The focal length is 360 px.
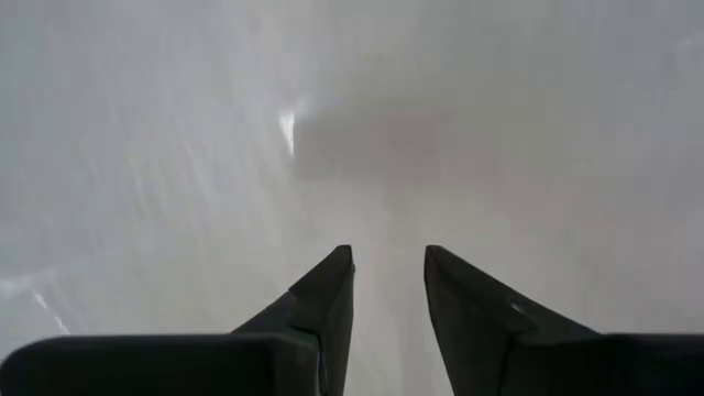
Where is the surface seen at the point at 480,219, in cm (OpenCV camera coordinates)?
(6.8, 1.0, 19.3)

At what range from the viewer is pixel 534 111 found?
17.5 cm

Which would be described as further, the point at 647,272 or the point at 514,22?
the point at 647,272

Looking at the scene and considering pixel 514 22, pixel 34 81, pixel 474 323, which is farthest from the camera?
pixel 34 81

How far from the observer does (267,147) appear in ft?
0.619

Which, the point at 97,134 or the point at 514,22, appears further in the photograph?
the point at 97,134

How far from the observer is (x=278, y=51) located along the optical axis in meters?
0.175

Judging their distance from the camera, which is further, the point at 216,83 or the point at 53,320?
the point at 53,320

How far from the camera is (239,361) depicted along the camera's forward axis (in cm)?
3.6

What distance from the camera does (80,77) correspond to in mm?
184

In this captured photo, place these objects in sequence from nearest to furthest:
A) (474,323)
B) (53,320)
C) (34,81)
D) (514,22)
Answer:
(474,323) < (514,22) < (34,81) < (53,320)

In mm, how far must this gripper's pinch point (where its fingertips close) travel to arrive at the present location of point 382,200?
86

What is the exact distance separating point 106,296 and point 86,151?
0.297 ft

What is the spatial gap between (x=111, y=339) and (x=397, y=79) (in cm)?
16.4

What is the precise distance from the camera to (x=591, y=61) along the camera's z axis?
16.7 centimetres

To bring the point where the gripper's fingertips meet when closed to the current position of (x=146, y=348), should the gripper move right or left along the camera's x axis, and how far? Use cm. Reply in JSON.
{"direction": "left", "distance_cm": 3.1}

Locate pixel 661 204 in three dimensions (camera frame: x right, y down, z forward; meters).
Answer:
(0.161, 0.001, 0.184)

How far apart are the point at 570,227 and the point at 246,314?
192mm

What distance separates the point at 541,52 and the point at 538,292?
128 mm

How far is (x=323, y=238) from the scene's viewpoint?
0.201m

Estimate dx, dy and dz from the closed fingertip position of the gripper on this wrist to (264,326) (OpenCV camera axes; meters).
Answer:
(-0.026, 0.002, -0.048)

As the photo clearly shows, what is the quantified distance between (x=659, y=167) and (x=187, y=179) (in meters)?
0.248

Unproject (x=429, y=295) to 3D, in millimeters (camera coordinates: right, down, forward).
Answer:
(21, 26, 100)

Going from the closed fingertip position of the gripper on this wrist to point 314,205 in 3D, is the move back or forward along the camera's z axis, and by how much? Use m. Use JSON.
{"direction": "forward", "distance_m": 0.086}

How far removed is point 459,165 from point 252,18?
0.126 metres

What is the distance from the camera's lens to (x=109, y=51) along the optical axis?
7.08 inches

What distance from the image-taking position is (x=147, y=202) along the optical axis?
201 millimetres
